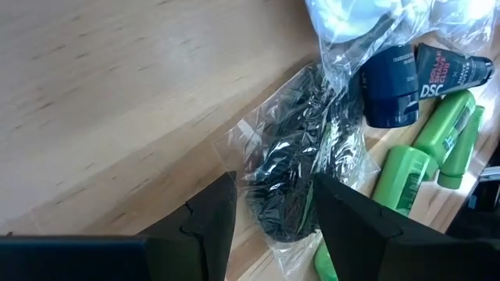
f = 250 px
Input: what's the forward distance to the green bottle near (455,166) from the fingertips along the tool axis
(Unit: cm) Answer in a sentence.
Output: The approach depth from the fingertips to the green bottle near (455,166) is about 15.8 cm.
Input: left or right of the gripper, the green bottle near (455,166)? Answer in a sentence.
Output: To bring the tool in line with the green bottle near (455,166), nudge it right.
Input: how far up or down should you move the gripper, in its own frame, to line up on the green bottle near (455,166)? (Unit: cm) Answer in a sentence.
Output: The up/down move of the end effector in its own frame that lines it up with the green bottle near (455,166) is 6.5 cm down.
